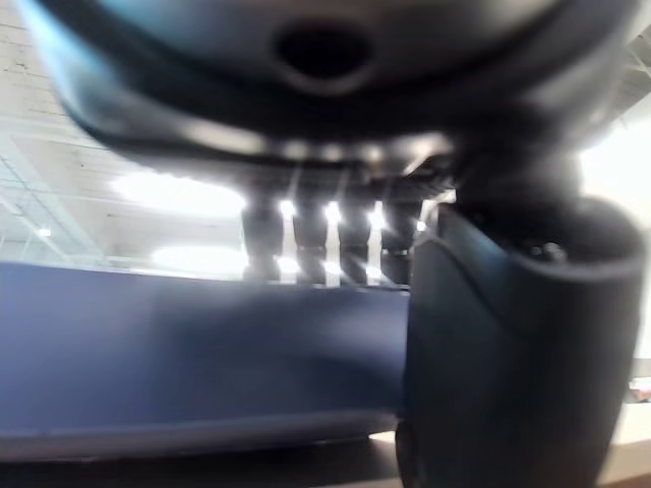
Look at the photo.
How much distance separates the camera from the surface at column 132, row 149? ~5.5 cm
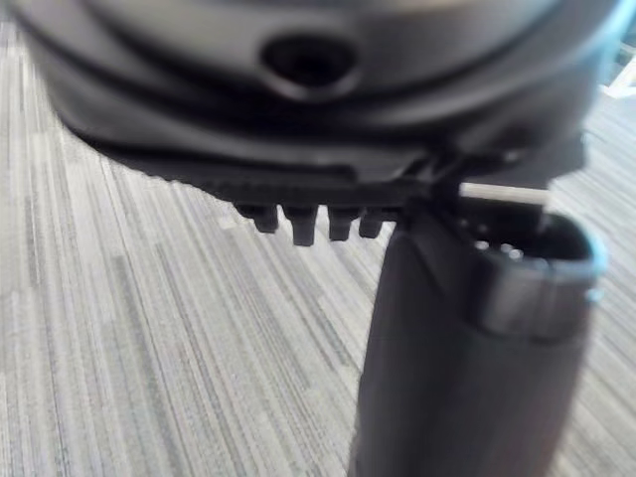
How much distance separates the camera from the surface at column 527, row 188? ~4.6 cm
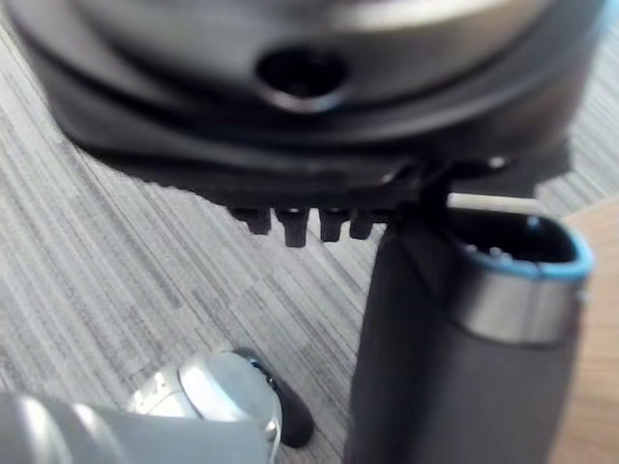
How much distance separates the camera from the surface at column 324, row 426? ~50.3 cm
